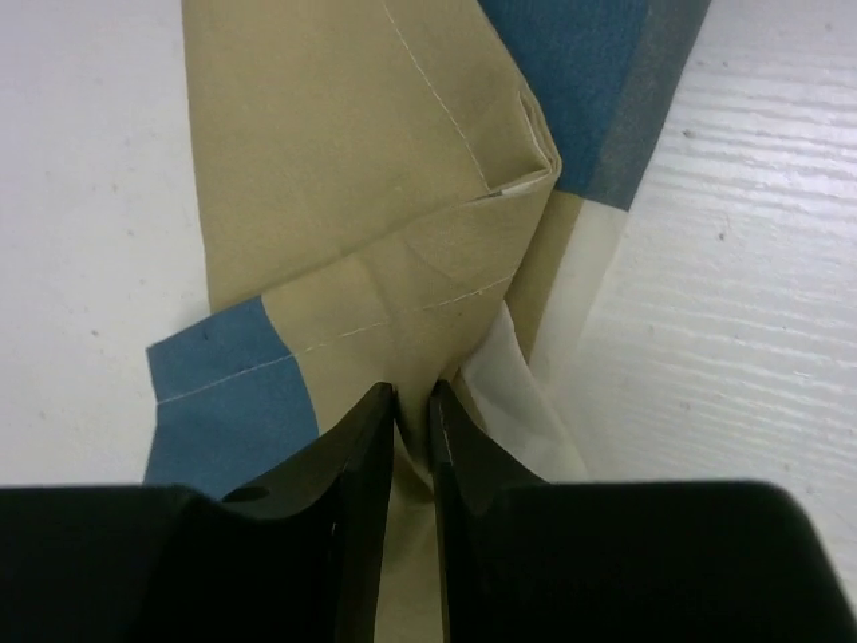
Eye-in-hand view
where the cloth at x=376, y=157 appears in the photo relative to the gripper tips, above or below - above
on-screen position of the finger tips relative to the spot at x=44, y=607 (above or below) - above
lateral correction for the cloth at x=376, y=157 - left
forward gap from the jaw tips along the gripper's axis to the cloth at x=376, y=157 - 5.7 centimetres
